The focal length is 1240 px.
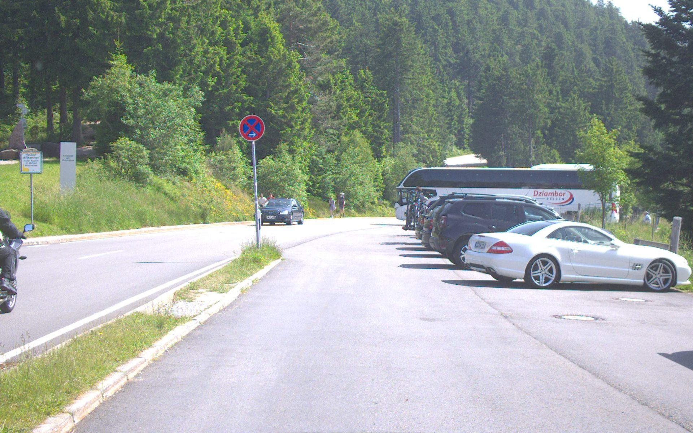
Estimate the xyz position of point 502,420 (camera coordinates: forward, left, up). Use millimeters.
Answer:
(8797, -1128, -1475)

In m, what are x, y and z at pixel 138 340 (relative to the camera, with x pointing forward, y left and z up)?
(12.22, 2.04, -1.26)

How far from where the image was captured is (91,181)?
60.2 m

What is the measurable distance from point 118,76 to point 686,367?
59716 mm

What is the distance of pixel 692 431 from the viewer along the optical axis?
8.43 metres

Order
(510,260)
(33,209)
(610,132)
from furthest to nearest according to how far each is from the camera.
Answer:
(33,209) → (610,132) → (510,260)

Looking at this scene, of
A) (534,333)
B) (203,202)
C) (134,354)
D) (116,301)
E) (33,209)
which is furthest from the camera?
(203,202)

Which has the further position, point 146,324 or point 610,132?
point 610,132

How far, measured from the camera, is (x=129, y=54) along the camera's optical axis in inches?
3106

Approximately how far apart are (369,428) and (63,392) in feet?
7.02

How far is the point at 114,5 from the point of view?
7641 centimetres

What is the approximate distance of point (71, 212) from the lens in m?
48.8

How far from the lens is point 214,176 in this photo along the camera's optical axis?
256 feet

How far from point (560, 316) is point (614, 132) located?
90.4 feet

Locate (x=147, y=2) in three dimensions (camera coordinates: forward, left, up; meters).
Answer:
(79.87, 12.71, 13.44)

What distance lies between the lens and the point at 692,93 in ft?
118

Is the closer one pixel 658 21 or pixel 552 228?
pixel 552 228

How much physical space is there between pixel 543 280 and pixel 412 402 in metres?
14.2

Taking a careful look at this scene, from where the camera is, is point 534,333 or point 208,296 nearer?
point 534,333

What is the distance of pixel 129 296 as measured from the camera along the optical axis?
18397 mm

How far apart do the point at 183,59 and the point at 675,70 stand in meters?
46.1

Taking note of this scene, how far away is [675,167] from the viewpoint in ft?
121

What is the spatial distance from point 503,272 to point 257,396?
14.2 m
